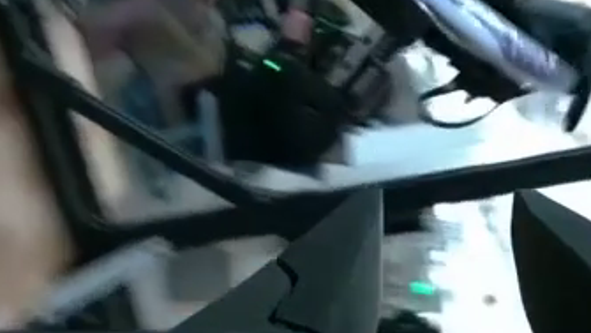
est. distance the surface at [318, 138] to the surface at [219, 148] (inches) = 13
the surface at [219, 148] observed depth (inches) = 76
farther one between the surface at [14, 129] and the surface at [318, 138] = surface at [318, 138]
